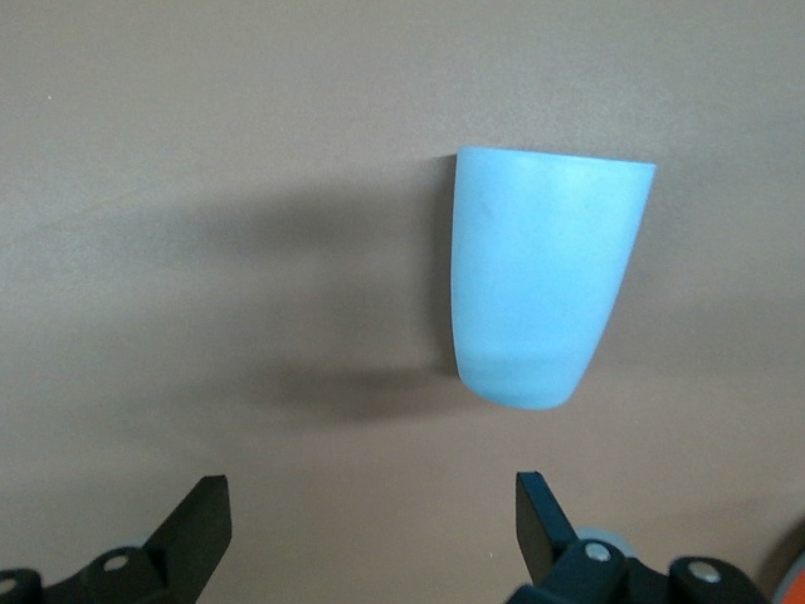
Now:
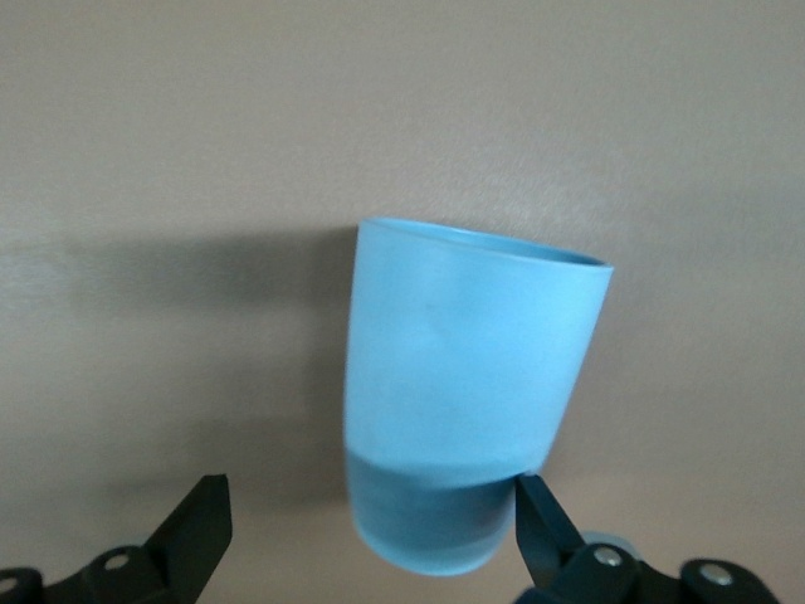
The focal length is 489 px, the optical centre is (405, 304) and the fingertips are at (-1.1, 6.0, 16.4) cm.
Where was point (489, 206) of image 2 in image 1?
[572, 131]
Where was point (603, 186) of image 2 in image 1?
[676, 108]
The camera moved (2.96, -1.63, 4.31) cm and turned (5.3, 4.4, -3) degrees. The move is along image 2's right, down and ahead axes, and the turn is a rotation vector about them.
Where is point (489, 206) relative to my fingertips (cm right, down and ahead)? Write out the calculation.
Match in image 1: (572, 131)
Lens distortion: small
With the camera's turn undone = (572, 131) rotated by (-5.3, -4.4, 3) degrees = (534, 191)
Disparity in x = 534 - 489 = 45 px
Pixels from centre = 534 - 405 = 129 px
Depth = (focal length * move right - pixels from centre * move ahead) / disparity = (489 * 2.96 - 129 * 4.31) / 45 = (1447.44 - 555.99) / 45 = 891.45 / 45 = 19.8 cm
Right of the camera = (x - centre x) * depth / focal length = (489 - 405) * 19.8 / 489 = 3.4 cm
Down from the camera = (y - centre y) * depth / focal length = (206 - 304) * 19.8 / 489 = -4.0 cm
Offset = (right, down, depth) - fingertips = (3.4, -4.0, 19.8) - (-1.1, 6.0, 16.4) = (4.5, -10.0, 3.4) cm
If I closed now, would that point be between the fingertips? no
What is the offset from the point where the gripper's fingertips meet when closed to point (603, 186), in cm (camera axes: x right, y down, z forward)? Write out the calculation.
Match in image 1: (676, 108)
Lens distortion: small, but the point shifts too little to triangulate reliably
Estimated depth ≈ 19.1 cm
Right of the camera = (x - centre x) * depth / focal length = (603 - 405) * 19.1 / 489 = 7.7 cm
Down from the camera = (y - centre y) * depth / focal length = (186 - 304) * 19.1 / 489 = -4.6 cm
Offset = (right, down, depth) - fingertips = (7.7, -4.6, 19.1) - (-1.1, 6.0, 16.4) = (8.8, -10.6, 2.7) cm
If I closed now, would that point be between the fingertips? no
